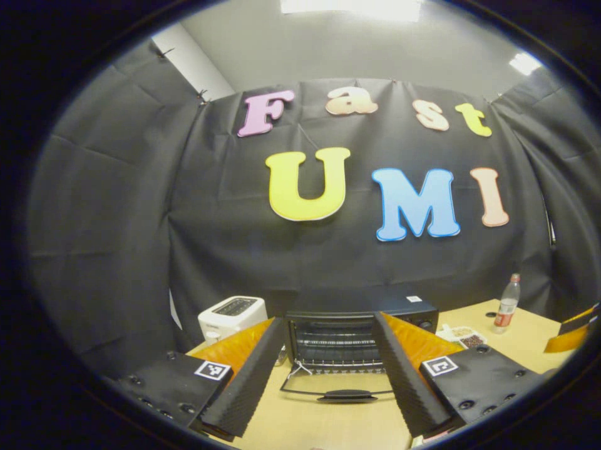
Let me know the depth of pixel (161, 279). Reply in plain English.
Close to 669 mm.

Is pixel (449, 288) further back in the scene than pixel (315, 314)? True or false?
true

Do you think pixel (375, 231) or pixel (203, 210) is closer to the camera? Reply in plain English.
pixel (375, 231)

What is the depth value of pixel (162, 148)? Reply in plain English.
Its depth is about 769 mm.

